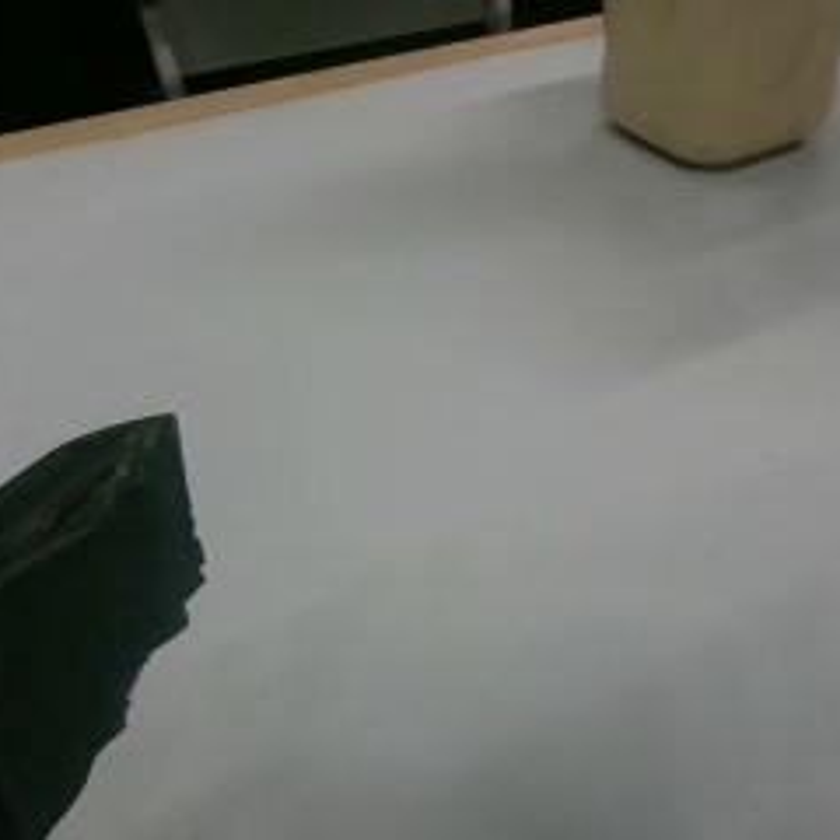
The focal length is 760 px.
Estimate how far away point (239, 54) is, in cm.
156.2
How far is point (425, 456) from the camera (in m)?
0.201
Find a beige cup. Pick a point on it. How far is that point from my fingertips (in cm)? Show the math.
Where the fingertips would meet: pixel (558, 471), depth: about 11.4 cm
Beige cup: pixel (719, 64), depth: about 28.7 cm
Ahead = object depth - fingertip depth = 28.7 - 11.4 = 17.3 cm
Right of the fingertips: about 7.6 cm
Down from the fingertips: about -14.3 cm
Distance = sqrt(ahead^2 + right^2 + down^2) = sqrt(17.3^2 + 7.6^2 + (-14.3)^2) = 23.7 cm
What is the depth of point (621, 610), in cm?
16.5
